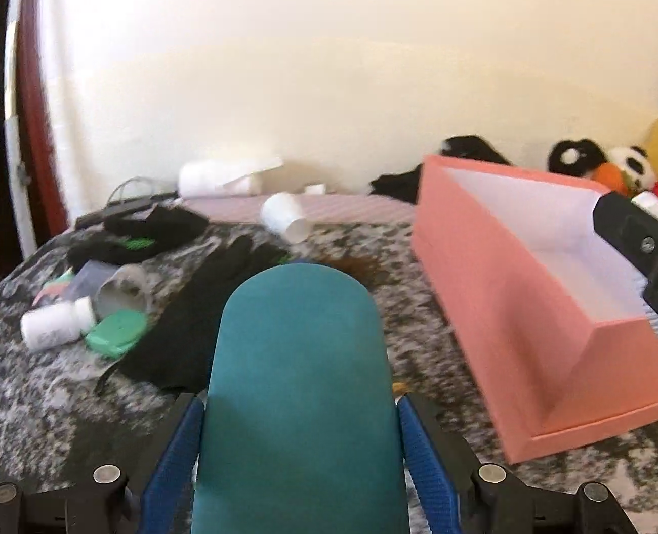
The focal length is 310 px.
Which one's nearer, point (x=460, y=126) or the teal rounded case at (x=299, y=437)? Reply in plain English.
Between point (x=460, y=126) and the teal rounded case at (x=299, y=437), the lens is nearest to the teal rounded case at (x=299, y=437).
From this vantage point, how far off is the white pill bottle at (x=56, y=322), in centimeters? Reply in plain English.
From the viewpoint of this photo, the white pill bottle at (x=56, y=322) is 25.8 centimeters away.
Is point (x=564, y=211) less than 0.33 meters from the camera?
no
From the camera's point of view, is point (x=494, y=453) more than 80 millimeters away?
yes
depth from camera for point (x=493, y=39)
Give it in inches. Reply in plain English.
Measured from the camera, point (x=493, y=39) is 22.7 inches away.
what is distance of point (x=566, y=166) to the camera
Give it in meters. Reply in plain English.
Relative to the camera, point (x=566, y=166) sits at a depth of 0.576 meters.
